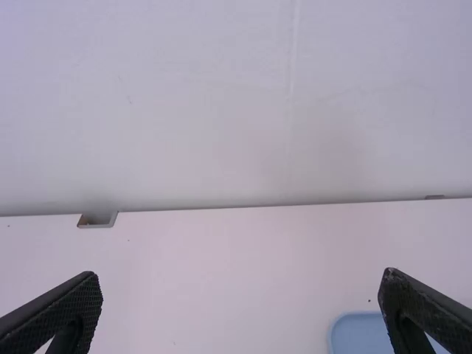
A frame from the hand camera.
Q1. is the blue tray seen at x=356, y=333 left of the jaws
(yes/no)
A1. No.

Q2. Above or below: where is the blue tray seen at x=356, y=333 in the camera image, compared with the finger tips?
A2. Below.

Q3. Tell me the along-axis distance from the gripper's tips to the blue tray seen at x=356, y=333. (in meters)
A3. 0.155

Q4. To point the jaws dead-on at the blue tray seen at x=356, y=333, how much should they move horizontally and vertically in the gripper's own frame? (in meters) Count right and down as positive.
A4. [0.139, 0.236]

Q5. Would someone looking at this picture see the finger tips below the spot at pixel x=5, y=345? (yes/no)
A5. No.

